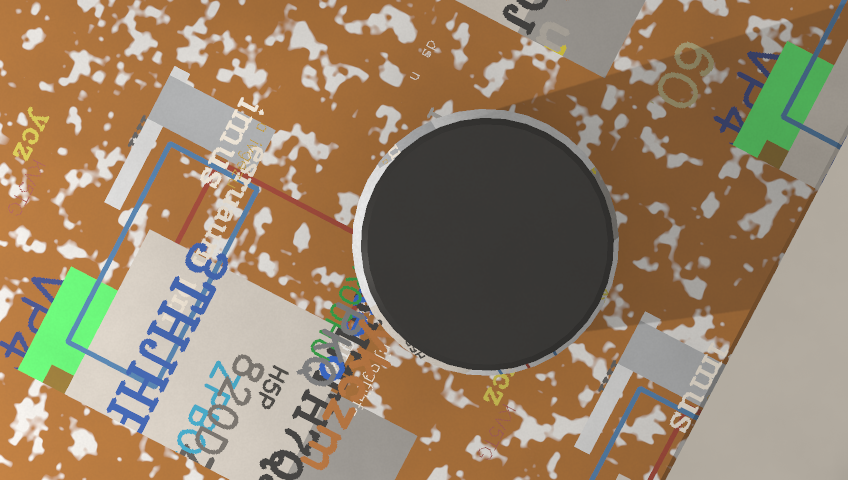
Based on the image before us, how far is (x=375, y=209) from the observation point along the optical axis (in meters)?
0.58

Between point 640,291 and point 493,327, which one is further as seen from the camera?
point 640,291

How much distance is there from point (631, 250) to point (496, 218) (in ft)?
0.46

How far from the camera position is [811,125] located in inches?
27.93

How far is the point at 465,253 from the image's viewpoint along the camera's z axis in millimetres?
582

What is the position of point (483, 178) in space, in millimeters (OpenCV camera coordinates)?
(18, -18, 581)

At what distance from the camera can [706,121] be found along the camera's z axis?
0.71 metres

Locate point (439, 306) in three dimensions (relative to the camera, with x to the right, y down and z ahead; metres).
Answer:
(0.005, 0.020, 0.582)

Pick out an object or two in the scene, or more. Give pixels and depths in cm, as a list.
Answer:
- jar [485,242]: 58.1 cm

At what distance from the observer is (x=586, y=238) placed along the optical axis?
1.907 feet

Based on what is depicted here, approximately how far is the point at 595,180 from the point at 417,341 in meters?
0.07

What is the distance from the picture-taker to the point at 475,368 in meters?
0.58

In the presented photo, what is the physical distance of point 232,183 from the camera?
71.0 cm

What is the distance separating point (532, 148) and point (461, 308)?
0.05m

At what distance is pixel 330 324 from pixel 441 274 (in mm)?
138

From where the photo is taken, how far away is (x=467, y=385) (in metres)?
0.71

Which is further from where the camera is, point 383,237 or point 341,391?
point 341,391
